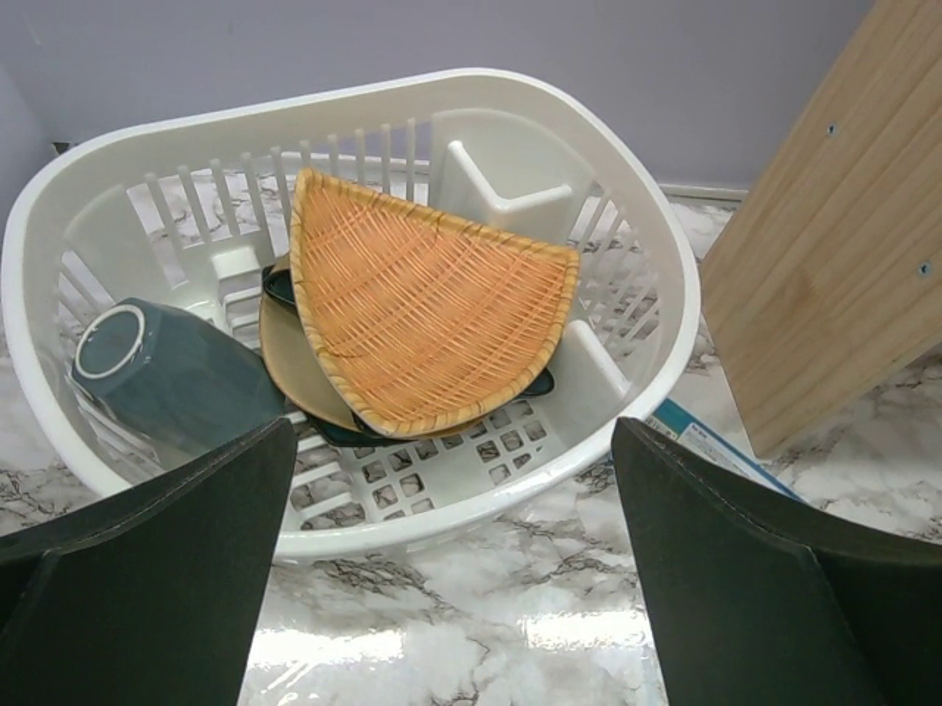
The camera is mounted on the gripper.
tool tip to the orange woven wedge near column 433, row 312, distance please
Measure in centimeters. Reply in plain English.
Distance from the fingertips to the orange woven wedge near column 433, row 312: 30.2 centimetres.
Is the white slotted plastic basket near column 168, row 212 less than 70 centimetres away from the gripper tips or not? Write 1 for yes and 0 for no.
1
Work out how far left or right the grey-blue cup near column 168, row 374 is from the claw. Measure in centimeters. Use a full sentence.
The arm's lateral step to align the jaws with the grey-blue cup near column 168, row 374 is 16.6 centimetres left.
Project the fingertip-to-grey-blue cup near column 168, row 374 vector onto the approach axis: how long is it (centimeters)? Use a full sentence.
The grey-blue cup near column 168, row 374 lies ahead of the gripper tips, along the gripper axis, by 12.0 centimetres.
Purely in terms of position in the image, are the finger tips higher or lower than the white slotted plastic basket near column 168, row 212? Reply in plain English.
In the image, the finger tips appear lower than the white slotted plastic basket near column 168, row 212.
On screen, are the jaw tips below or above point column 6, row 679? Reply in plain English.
In the 2D image, the jaw tips are above point column 6, row 679.
